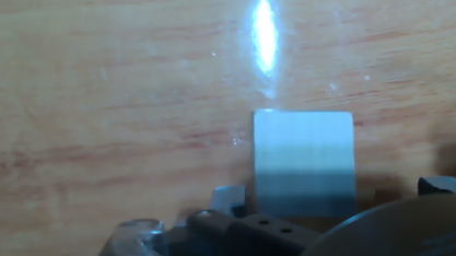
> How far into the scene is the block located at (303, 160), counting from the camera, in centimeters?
Maybe 28.8 cm.
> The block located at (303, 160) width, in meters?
It's about 0.058 m across.
